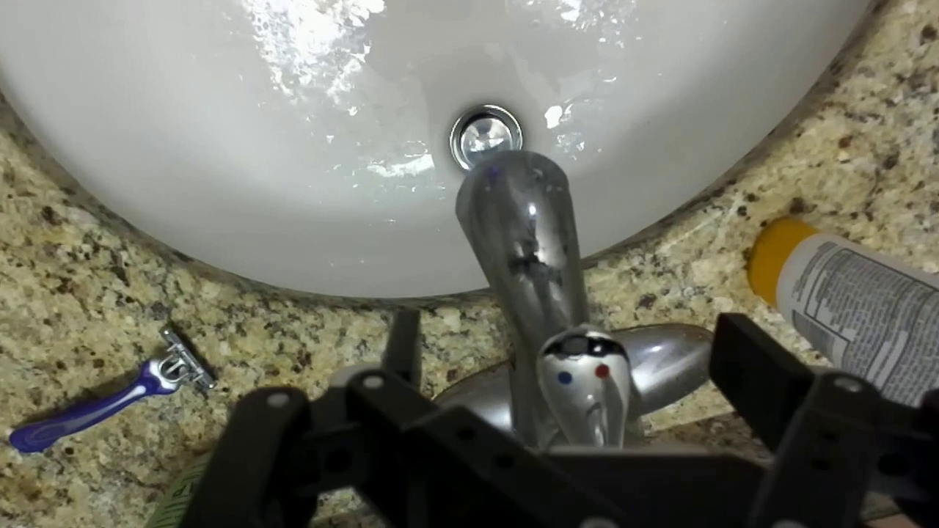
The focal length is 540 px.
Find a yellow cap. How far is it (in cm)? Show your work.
Location: (775, 257)
Opposite edges: (755, 293), (796, 219)
Size in the image = sqrt((796 - 755)^2 + (293 - 219)^2) = 85 px
Real size ≈ 3.9 cm
Distance = focal length * real size / size in the image = 540 * 3.9 / 85 = 24.8 cm
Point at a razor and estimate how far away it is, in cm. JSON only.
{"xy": [96, 411], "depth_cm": 26.9}
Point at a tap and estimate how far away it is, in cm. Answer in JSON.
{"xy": [530, 235], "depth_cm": 18.8}
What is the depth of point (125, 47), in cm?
23.6
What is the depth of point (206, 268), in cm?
27.6
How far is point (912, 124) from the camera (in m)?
0.242
